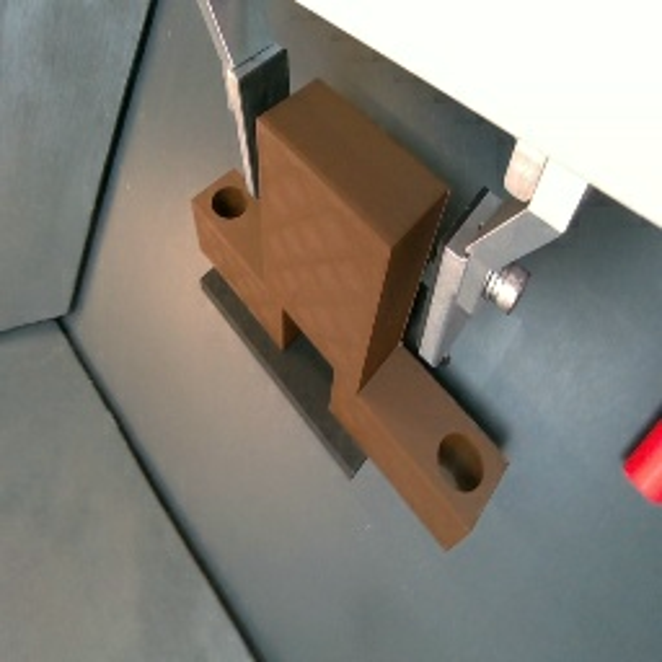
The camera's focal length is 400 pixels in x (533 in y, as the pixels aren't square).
Q1. What distance separates pixel <448, 252> from pixel <55, 177> in meters? Number only.
A1. 0.324

Q2. Estimate how far from the lens pixel <236, 402> is. Use meters. Number only.
A2. 0.274

Q3. Which is at less depth: pixel <479, 585> or pixel <448, 252>?
A3. pixel <448, 252>

